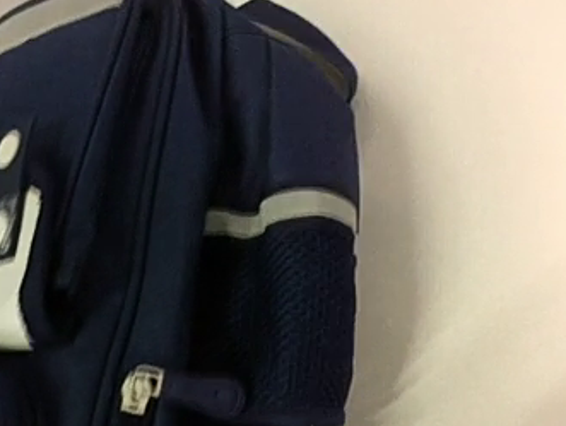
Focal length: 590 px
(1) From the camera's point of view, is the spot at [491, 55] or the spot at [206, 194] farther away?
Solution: the spot at [491, 55]
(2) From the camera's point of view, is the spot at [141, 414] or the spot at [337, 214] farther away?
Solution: the spot at [337, 214]
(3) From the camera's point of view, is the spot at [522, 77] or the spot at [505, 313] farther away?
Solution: the spot at [522, 77]
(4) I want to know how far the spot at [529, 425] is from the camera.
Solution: around 0.225 m
